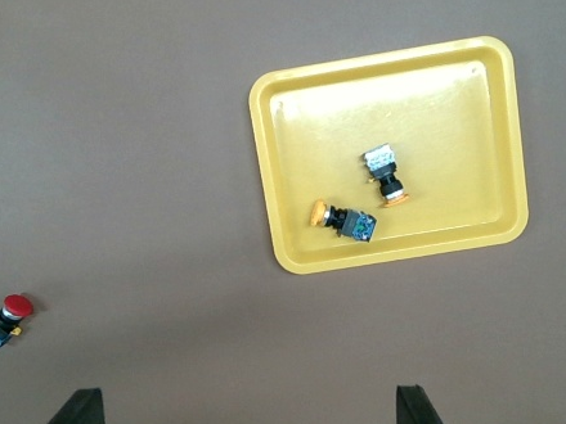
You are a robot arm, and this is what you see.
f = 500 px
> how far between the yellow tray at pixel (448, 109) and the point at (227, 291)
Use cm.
Approx. 38 centimetres.
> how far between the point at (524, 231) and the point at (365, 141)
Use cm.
Approx. 25 centimetres.
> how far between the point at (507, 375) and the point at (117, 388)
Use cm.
Approx. 56 centimetres.
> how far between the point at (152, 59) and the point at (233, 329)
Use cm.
Approx. 38 centimetres.
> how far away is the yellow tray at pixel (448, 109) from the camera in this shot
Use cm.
Approx. 65 centimetres.
